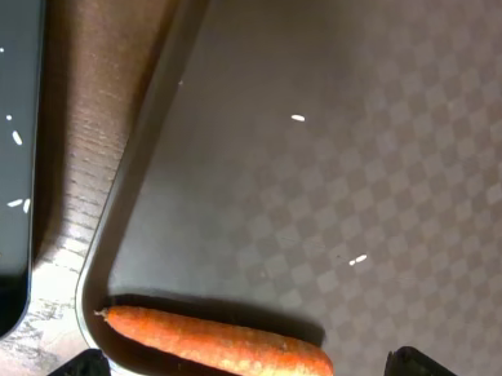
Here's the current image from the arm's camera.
1. Would tapping the black rectangular tray at [381, 197] from the right move it closer to the middle of the image?
(a) yes (b) no
a
2. Does dragging the black rectangular tray at [381, 197] rightward take it away from the middle of the image?
(a) no (b) yes
b
